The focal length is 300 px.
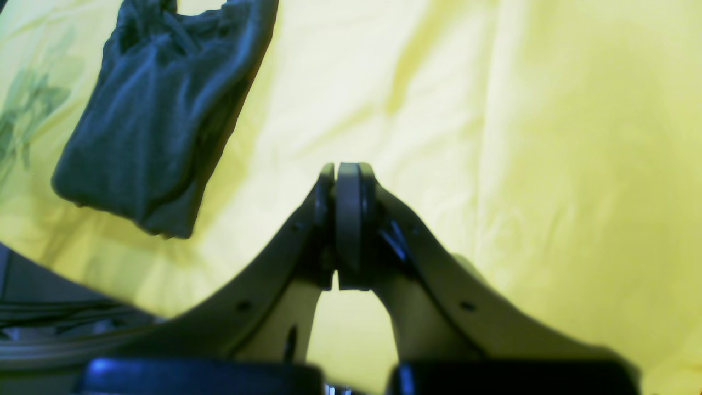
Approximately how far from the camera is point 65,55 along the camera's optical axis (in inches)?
16.03

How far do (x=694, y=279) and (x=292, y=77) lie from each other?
0.335m

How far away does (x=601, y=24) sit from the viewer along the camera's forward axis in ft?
0.734

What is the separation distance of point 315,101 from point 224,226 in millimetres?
144

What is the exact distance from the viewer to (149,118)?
304mm

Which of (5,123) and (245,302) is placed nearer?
(245,302)

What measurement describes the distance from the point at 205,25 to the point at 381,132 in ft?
0.755

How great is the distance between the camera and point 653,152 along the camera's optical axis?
197mm

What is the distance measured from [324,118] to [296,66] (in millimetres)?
67

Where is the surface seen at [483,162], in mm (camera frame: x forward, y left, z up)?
(226, -99, 27)

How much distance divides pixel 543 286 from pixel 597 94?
0.143 m

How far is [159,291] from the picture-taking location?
0.936 ft

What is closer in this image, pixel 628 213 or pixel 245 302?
pixel 245 302

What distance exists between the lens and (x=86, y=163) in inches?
12.48

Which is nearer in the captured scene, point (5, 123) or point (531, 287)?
point (531, 287)

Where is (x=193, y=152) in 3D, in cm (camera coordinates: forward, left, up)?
(28.8, 15.2, 4.3)

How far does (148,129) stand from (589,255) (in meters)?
0.391

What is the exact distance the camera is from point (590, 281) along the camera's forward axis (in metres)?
0.192

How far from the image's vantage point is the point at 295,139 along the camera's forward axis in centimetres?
27.7

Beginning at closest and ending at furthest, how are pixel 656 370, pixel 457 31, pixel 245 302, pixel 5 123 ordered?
pixel 245 302 < pixel 656 370 < pixel 457 31 < pixel 5 123

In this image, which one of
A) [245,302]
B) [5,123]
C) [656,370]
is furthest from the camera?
[5,123]

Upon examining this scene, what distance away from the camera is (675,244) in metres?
0.184

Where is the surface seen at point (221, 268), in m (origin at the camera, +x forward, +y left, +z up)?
(0.270, 0.117, -0.064)
